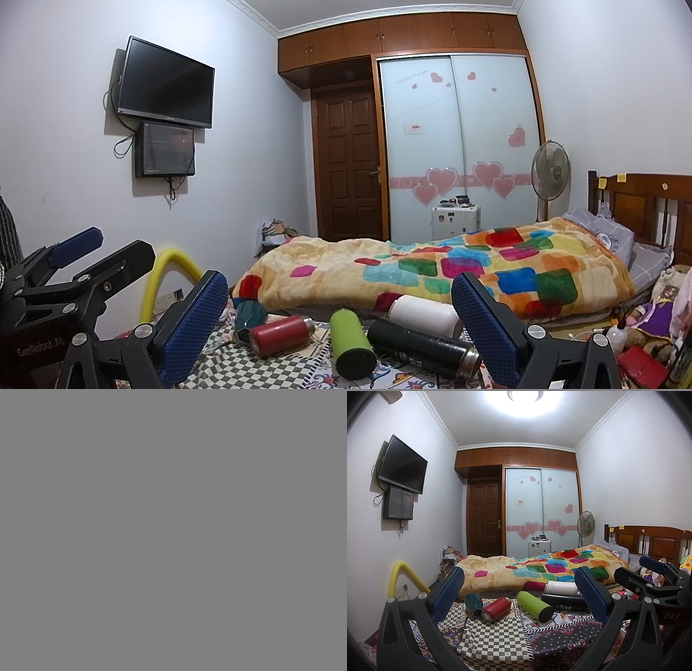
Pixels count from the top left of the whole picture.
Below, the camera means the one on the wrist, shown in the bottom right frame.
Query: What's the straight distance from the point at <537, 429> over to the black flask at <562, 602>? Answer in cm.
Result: The distance is about 245.0 cm.
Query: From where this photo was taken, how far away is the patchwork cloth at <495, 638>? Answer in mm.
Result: It's roughly 285 mm from the lens.
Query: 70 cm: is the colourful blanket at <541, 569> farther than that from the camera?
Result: Yes
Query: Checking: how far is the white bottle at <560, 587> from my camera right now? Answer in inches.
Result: It's roughly 19.5 in from the lens.
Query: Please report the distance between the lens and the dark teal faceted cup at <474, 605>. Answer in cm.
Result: 39.7 cm from the camera.
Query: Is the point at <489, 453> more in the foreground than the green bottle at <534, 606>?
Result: No
